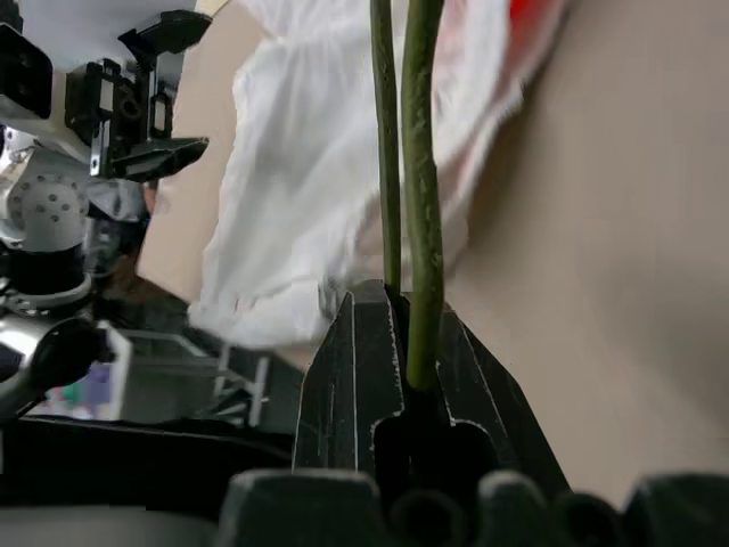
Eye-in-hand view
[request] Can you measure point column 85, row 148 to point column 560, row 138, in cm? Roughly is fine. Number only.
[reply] 28
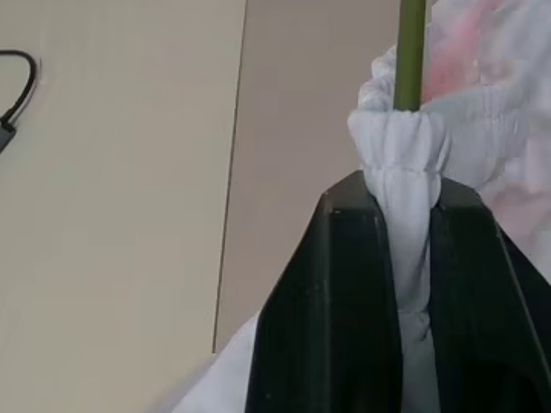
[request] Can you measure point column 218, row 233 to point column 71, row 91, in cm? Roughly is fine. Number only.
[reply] 20
